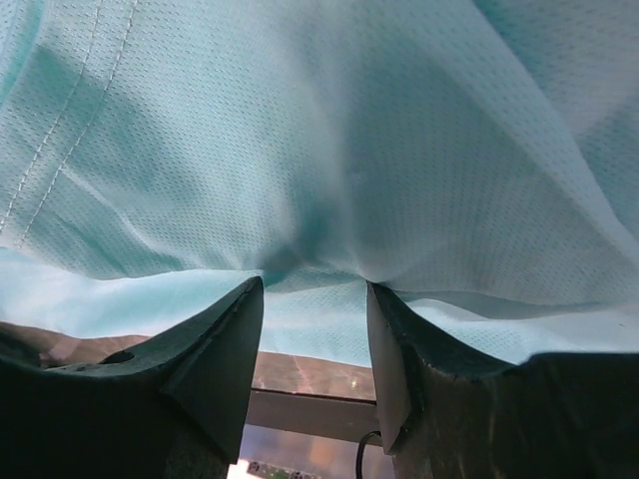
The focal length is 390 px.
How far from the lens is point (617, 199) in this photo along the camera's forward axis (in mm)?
92

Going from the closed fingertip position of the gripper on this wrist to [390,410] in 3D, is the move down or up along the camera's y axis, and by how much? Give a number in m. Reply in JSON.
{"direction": "down", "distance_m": 0.023}

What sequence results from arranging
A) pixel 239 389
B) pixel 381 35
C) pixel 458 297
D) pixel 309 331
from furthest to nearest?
pixel 309 331, pixel 458 297, pixel 239 389, pixel 381 35

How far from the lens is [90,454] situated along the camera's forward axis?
0.161 feet

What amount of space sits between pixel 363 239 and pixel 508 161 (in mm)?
48

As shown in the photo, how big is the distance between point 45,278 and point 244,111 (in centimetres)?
20.4

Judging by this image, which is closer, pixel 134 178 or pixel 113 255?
pixel 134 178

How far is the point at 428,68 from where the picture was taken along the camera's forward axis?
7.8cm

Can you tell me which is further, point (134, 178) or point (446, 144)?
point (134, 178)

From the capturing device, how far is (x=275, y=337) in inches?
7.68

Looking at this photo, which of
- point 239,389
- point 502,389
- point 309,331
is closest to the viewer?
point 502,389

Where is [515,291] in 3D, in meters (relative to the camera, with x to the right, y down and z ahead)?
(0.058, 0.017, 0.120)

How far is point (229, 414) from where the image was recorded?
10.0 cm

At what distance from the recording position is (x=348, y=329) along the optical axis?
0.17m

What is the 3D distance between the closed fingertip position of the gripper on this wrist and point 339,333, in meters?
0.04

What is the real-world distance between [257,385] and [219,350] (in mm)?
257

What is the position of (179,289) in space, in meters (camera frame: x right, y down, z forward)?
(-0.074, 0.026, 0.195)

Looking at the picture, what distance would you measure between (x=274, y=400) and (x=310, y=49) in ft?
1.07

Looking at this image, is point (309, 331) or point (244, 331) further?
point (309, 331)

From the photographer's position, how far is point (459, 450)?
0.05m

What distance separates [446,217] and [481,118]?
0.102ft

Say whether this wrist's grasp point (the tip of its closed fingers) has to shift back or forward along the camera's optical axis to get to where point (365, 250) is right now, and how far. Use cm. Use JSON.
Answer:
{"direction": "back", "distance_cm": 2.3}

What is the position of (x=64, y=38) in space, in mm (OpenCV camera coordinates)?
(-62, -47, 92)

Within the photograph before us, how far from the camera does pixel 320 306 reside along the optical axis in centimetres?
16.4

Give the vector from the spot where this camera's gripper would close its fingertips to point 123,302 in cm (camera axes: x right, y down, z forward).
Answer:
(-11.1, 1.9, 7.4)

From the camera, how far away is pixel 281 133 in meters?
0.10

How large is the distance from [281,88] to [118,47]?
0.04 metres
